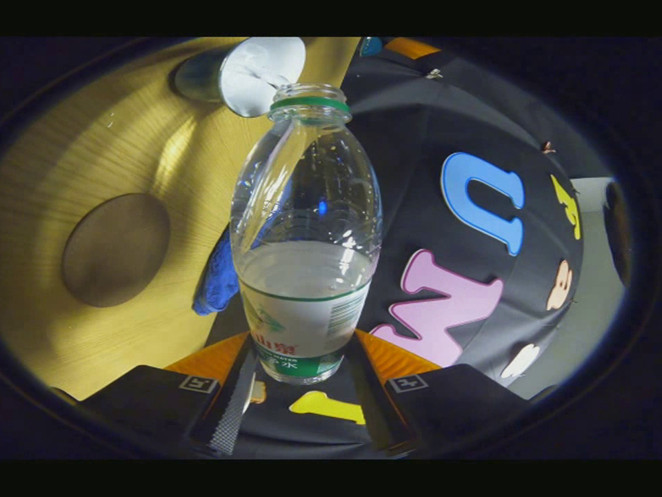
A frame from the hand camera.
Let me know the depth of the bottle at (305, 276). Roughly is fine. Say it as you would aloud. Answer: Three inches
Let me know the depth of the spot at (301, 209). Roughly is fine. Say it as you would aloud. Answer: Three inches
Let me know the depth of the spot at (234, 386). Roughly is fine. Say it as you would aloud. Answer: Three inches
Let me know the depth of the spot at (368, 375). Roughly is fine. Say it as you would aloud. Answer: Three inches
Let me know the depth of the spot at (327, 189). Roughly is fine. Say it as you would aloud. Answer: Three inches
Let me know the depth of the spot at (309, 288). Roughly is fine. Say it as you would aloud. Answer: Three inches
